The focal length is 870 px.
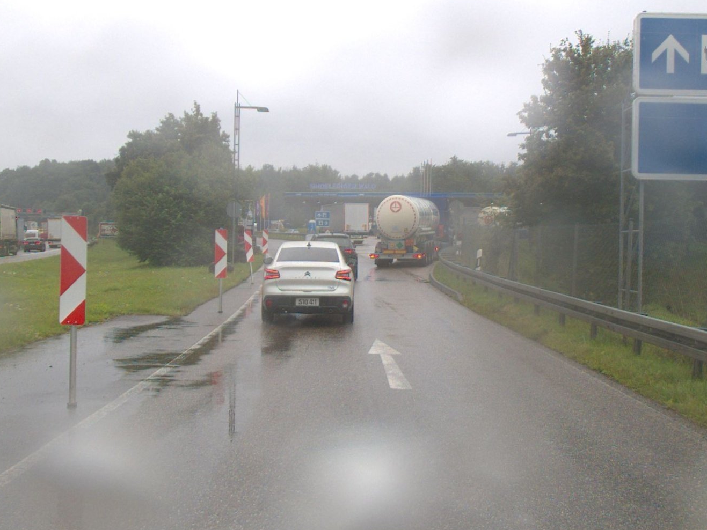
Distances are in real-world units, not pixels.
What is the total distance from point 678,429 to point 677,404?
1150mm

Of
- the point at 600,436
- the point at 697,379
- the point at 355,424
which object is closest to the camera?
the point at 600,436

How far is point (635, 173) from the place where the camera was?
14018mm

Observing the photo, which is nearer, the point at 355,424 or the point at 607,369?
the point at 355,424

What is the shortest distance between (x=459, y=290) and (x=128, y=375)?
1616 cm

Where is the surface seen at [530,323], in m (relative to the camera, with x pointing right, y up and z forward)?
(3.37, -1.05, 16.48)

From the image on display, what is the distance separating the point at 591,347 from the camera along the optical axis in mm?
12635

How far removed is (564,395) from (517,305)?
10155 mm

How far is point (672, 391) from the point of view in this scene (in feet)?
29.7

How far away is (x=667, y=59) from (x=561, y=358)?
5.07 meters

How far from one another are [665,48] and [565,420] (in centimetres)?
824

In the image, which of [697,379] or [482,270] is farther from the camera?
[482,270]

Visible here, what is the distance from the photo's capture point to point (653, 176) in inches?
550

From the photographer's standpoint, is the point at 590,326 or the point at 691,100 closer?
the point at 691,100

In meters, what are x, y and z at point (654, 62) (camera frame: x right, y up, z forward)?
(4.89, 3.13, 14.01)

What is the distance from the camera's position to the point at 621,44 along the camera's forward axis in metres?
14.0

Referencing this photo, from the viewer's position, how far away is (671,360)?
423 inches

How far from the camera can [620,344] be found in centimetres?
1312

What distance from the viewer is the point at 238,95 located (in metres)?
18.2

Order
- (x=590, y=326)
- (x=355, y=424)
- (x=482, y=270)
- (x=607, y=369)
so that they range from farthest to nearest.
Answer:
(x=482, y=270)
(x=590, y=326)
(x=607, y=369)
(x=355, y=424)

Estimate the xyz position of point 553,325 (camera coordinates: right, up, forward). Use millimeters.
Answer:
(3551, -1031, 15390)

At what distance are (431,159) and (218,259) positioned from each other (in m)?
23.4

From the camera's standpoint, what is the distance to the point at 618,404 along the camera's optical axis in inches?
336
